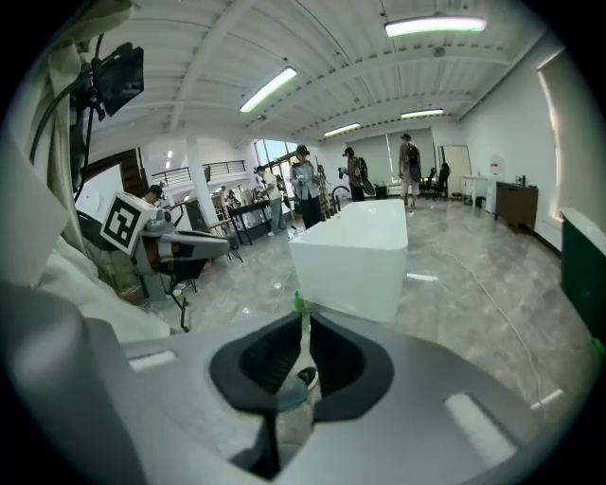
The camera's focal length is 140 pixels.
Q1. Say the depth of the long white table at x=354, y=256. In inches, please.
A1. roughly 30.6 in

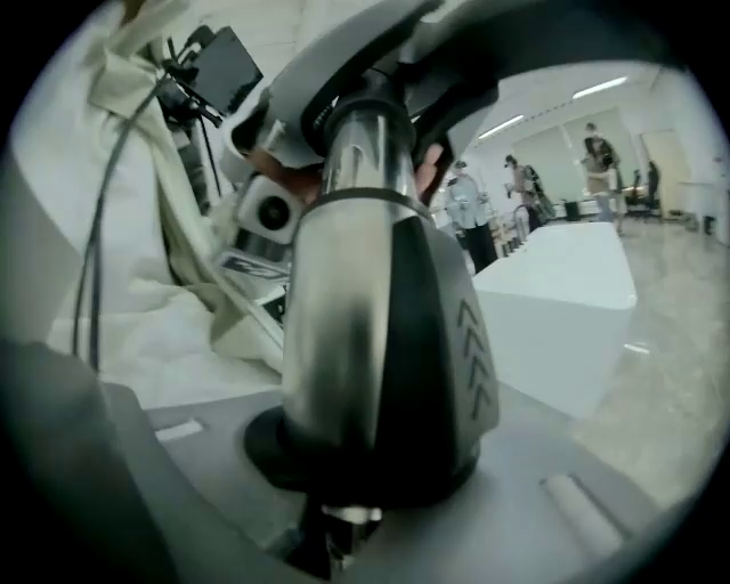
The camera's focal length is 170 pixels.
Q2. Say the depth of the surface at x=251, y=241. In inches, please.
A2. roughly 3.0 in

